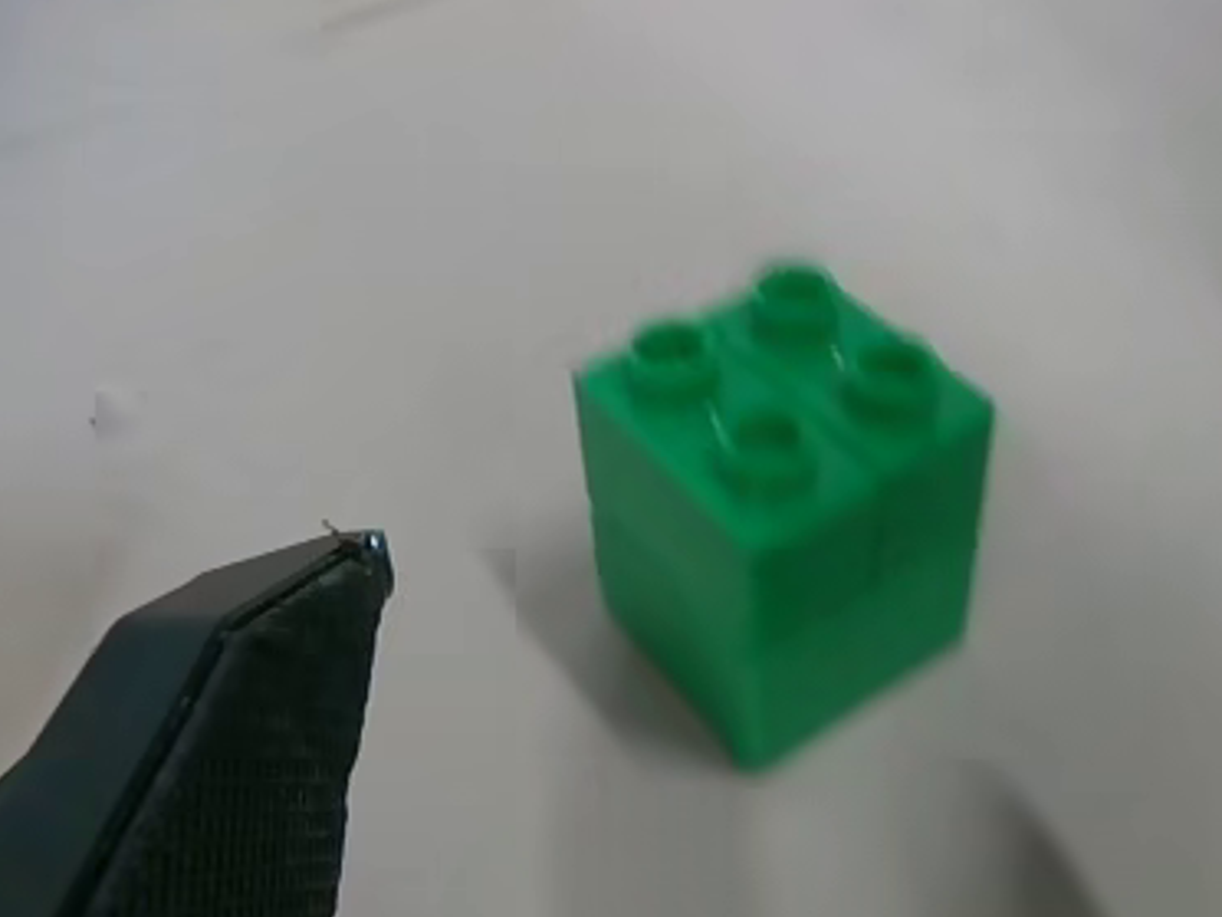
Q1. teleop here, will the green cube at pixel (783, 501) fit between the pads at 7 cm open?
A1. yes

